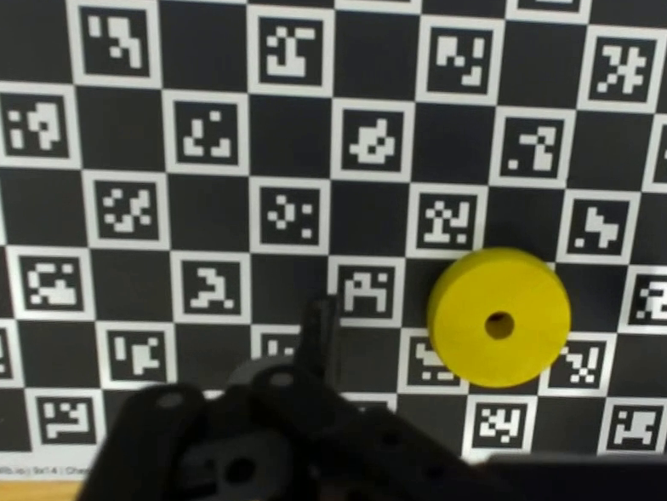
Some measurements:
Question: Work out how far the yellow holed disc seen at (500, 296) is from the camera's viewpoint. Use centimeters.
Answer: 15.6 centimeters

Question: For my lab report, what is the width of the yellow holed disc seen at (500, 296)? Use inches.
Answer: 1.4 inches

